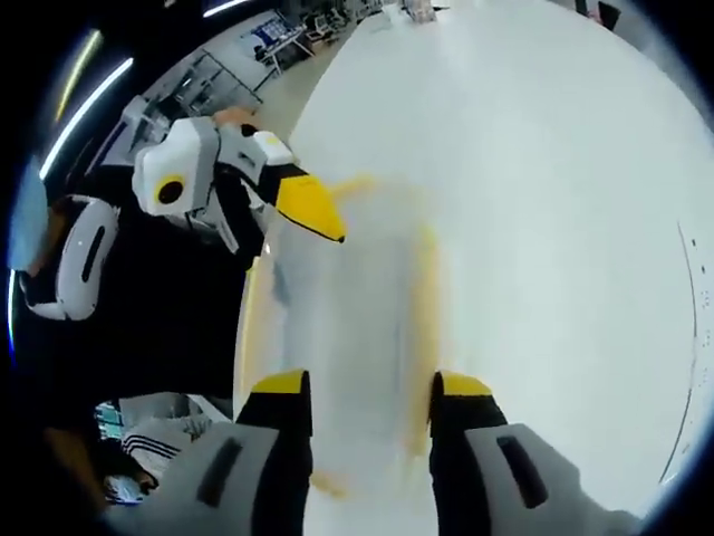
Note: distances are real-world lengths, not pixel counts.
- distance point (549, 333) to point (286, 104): 142 inches.
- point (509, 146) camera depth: 7 inches.
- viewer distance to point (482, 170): 8 inches.
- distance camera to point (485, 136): 8 inches.
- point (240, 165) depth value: 5 inches.
